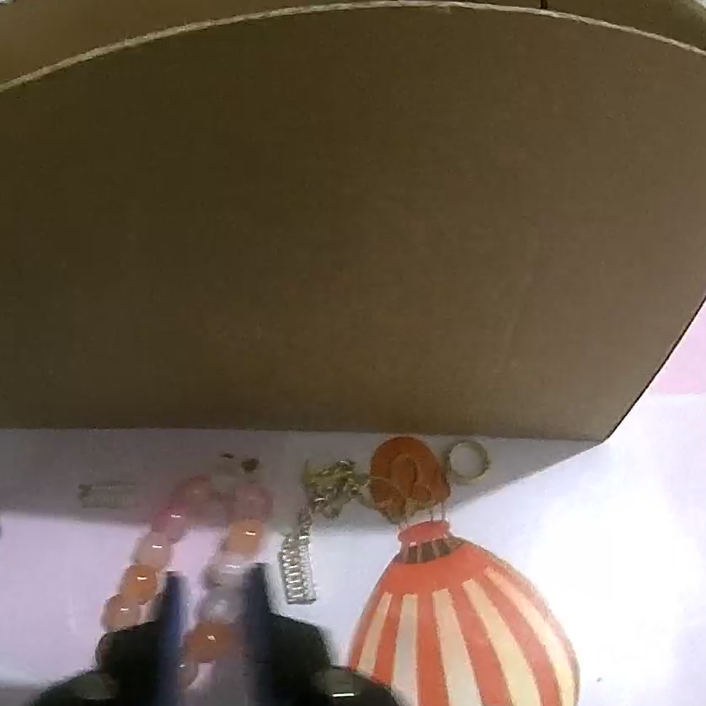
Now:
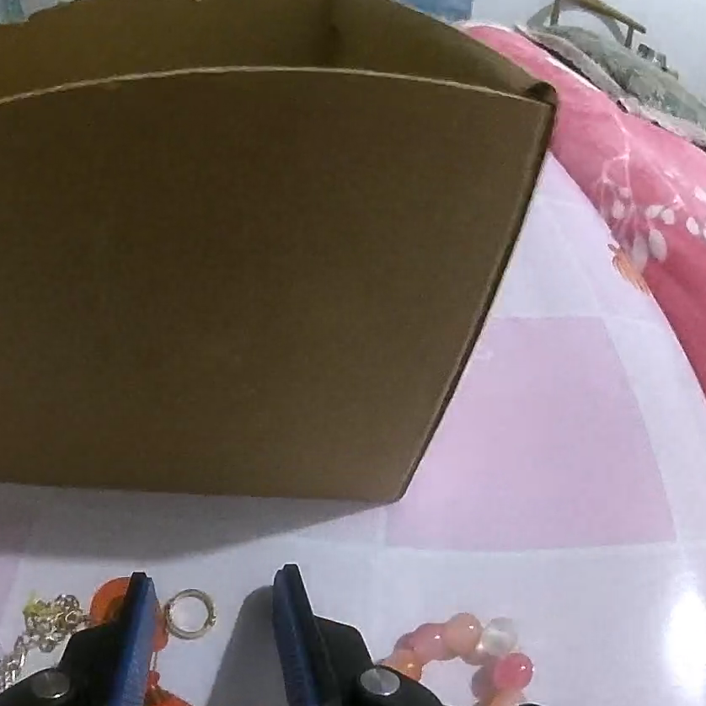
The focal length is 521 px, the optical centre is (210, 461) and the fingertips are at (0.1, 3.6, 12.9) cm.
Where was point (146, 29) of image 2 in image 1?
out of view
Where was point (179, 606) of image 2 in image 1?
[454, 456]
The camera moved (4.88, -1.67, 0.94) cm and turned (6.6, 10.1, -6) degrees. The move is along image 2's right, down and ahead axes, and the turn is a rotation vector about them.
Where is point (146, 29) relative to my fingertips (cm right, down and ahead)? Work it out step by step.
In image 1: out of view, so can't triangulate
Depth by eye: about 19.2 cm
Right of the camera: about -3.2 cm
Down from the camera: about -21.7 cm
Offset = (right, down, depth) - fingertips = (-3.2, -21.7, 19.2) - (0.1, 3.6, 12.9) = (-3.3, -25.3, 6.3) cm
Would the fingertips close on that exact spot? no
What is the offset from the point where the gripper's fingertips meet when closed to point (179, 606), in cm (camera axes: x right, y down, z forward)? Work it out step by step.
In image 1: (454, 456)
Lens distortion: too large to triangulate
Depth by eye: about 12.9 cm
Right of the camera = (x - centre x) * depth / focal length = (179 - 210) * 12.9 / 521 = -0.8 cm
Down from the camera = (y - centre y) * depth / focal length = (606 - 461) * 12.9 / 521 = 3.6 cm
Offset = (right, down, depth) - fingertips = (-0.8, 3.6, 12.9) - (0.1, 3.6, 12.9) = (-0.9, 0.0, 0.0) cm
Would the fingertips close on that exact spot? yes
